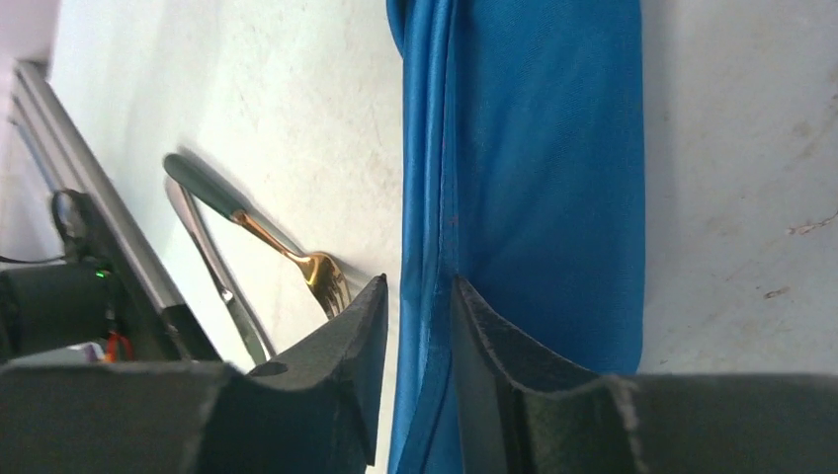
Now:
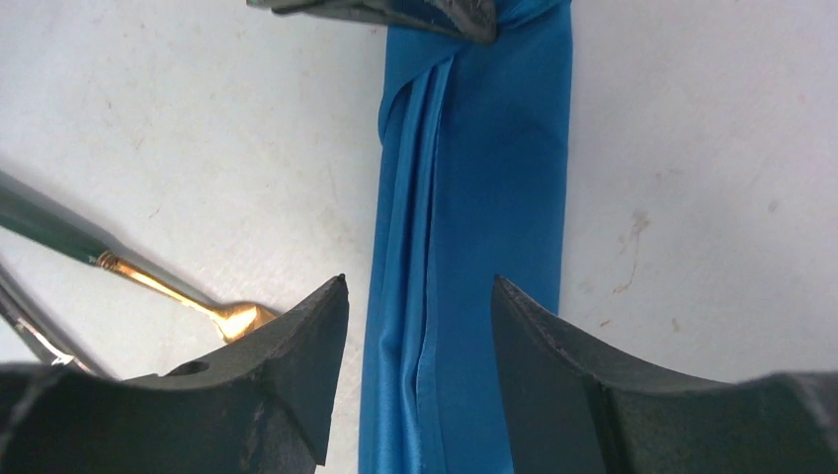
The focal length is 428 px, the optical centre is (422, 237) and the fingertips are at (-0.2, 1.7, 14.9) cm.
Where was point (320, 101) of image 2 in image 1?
[360, 45]
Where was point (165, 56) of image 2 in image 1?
[265, 48]
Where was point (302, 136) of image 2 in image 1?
[350, 85]
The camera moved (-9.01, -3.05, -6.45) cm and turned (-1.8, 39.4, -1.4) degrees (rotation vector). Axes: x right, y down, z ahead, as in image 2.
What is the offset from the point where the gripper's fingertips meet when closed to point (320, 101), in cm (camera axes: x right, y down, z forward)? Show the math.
Same point in image 1: (360, 45)
Lens distortion: small
Corrected for the turn = (360, 45) rotated by (1.8, -39.4, 1.4) degrees = (-45, -74)
Disparity in x = -45 - 320 = -365 px
Pixels from centre = -45 - 422 = -467 px
Depth = (focal length * move right - pixels from centre * move ahead) / disparity = (428 * (-9.01) - (-467) * (-6.45)) / (-365) = (-3856.28 - 3012.15) / (-365) = -6868.43 / (-365) = 18.8 cm
Right of the camera = (x - centre x) * depth / focal length = (320 - 422) * 18.8 / 428 = -4.5 cm
Down from the camera = (y - centre y) * depth / focal length = (101 - 237) * 18.8 / 428 = -6.0 cm
From the fingertips = (right, down, depth) - fingertips = (-4.5, -6.0, 18.8) - (-0.2, 1.7, 14.9) = (-4.3, -7.7, 3.9) cm
Between the fingers? no
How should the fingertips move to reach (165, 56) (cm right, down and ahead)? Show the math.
Same point in image 1: (265, 48)
Lens distortion: small
Corrected for the turn = (265, 48) rotated by (1.8, -39.4, 1.4) degrees = (-307, -153)
Disparity in x = -307 - 165 = -472 px
Pixels from centre = -307 - 422 = -729 px
Depth = (focal length * move right - pixels from centre * move ahead) / disparity = (428 * (-9.01) - (-729) * (-6.45)) / (-472) = (-3856.28 - 4702.05) / (-472) = -8558.33 / (-472) = 18.1 cm
Right of the camera: about -11.0 cm
Down from the camera: about -7.8 cm
From the fingertips = (right, down, depth) - fingertips = (-11.0, -7.8, 18.1) - (-0.2, 1.7, 14.9) = (-10.8, -9.5, 3.2) cm
Between the fingers? no
